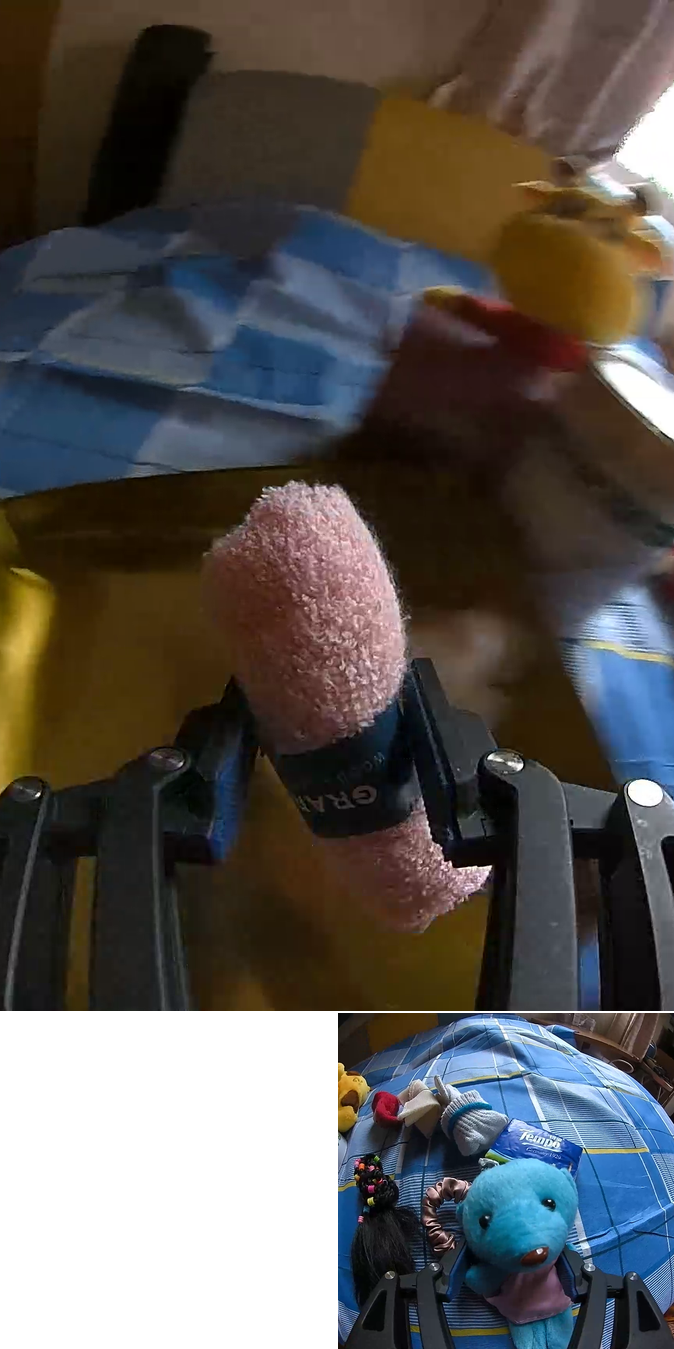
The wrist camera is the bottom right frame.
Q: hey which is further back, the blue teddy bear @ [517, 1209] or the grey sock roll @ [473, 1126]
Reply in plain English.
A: the grey sock roll
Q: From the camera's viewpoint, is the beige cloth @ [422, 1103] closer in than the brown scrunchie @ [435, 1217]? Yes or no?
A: No.
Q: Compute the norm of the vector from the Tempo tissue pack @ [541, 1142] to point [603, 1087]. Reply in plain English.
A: About 0.237 meters, straight-line.
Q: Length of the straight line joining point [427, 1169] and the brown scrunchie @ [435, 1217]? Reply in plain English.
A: Just about 0.060 meters.
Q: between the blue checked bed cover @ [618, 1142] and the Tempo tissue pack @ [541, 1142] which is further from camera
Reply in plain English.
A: The farther one is the blue checked bed cover.
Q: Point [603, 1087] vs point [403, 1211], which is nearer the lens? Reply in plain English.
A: Point [403, 1211].
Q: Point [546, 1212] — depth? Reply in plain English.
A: It's roughly 0.068 meters from the lens.
